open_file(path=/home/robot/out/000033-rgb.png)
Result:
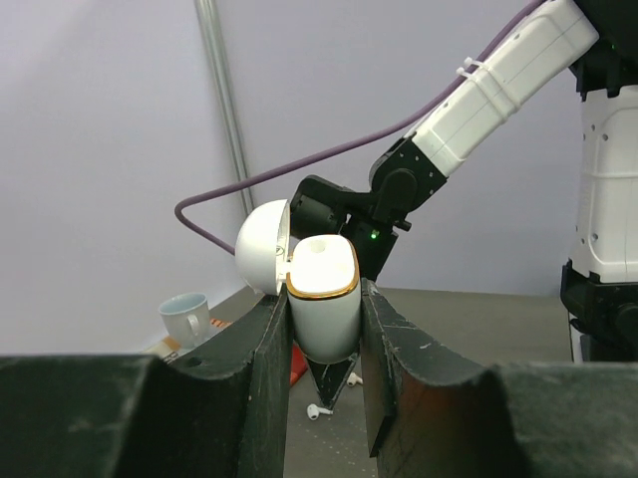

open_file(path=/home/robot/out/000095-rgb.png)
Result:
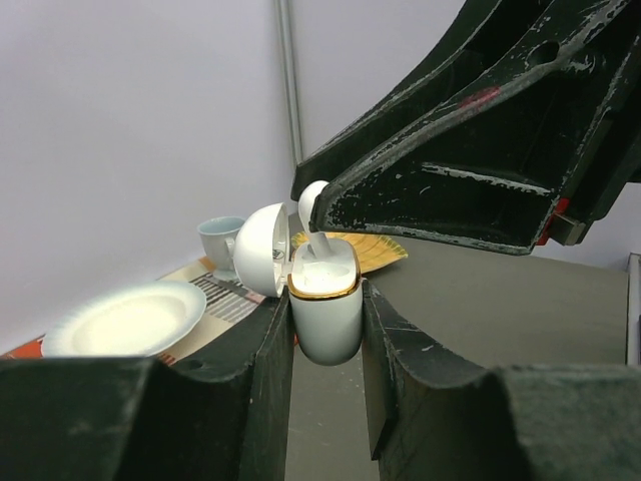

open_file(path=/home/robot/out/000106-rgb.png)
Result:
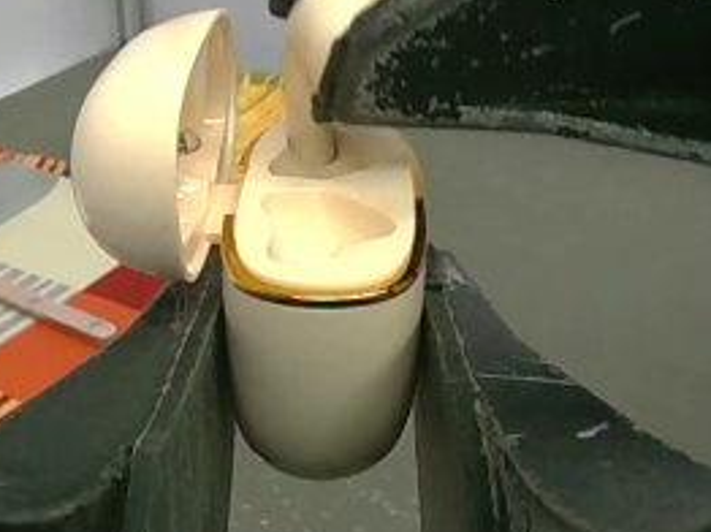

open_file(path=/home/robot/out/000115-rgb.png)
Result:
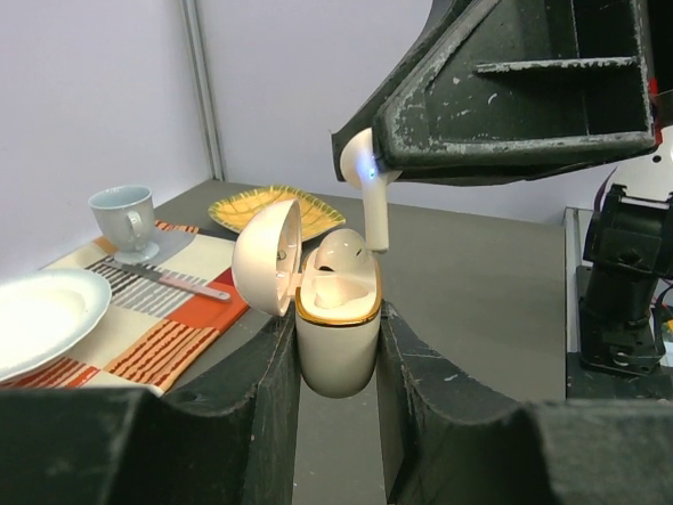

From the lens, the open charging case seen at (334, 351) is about 11.0 cm away.
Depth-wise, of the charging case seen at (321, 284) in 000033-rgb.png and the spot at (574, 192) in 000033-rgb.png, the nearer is the charging case seen at (321, 284) in 000033-rgb.png.
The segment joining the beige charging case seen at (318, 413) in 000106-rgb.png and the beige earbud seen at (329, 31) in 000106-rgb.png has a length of 4.5 cm.
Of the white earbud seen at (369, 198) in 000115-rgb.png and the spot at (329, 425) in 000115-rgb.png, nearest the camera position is the white earbud seen at (369, 198) in 000115-rgb.png.
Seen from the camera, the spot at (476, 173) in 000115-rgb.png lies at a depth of 13.8 cm.
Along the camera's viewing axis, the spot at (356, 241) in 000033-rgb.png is 39.8 cm out.
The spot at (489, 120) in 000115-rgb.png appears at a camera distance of 11.6 cm.
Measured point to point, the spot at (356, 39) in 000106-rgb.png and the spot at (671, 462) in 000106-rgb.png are 6.1 cm apart.
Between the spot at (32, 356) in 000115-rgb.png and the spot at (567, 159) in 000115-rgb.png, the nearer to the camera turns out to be the spot at (567, 159) in 000115-rgb.png.
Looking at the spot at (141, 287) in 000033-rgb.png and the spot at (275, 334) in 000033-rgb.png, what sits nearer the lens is the spot at (275, 334) in 000033-rgb.png.
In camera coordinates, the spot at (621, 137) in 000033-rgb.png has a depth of 35.0 cm.
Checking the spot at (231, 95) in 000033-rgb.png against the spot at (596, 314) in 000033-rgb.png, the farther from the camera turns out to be the spot at (231, 95) in 000033-rgb.png.
